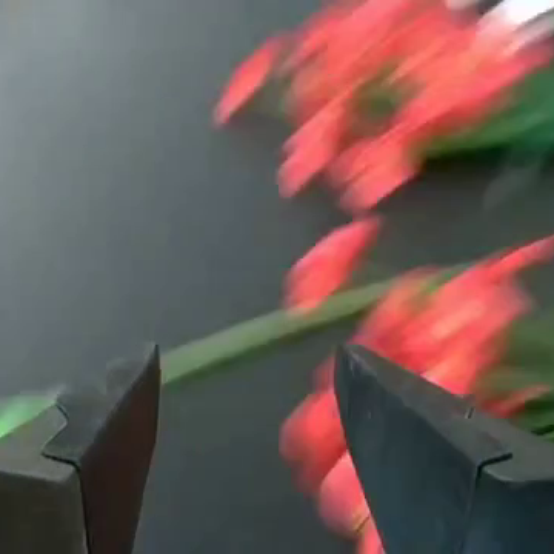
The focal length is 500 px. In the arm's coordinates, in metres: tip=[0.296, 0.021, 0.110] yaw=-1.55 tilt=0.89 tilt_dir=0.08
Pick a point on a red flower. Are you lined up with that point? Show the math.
Red flower: at (322, 270)
Spot straight below the gripper: (254, 470)
Offset right in the picture ≈ 0.031 m
Offset up in the picture ≈ 0.070 m
Picture right, in the arm's axes = (cos(yaw), sin(yaw)) = (cos(-1.55), sin(-1.55)) = (0.021, -1.000)
Picture up, in the arm's axes = (-sin(yaw), cos(yaw)) = (1.000, 0.021)
Move = offset right · picture right + offset up · picture up = 0.031 · (0.021, -1.000) + 0.070 · (1.000, 0.021) = (0.071, -0.030) m
Target = tip + move = (0.296, 0.021) + (0.071, -0.030) = (0.367, -0.009) m
Length of the move = √(0.071² + (-0.030)²) = 0.077 m
Lined up (within 0.02 m)? 0.077 ≥ 0.02, so no
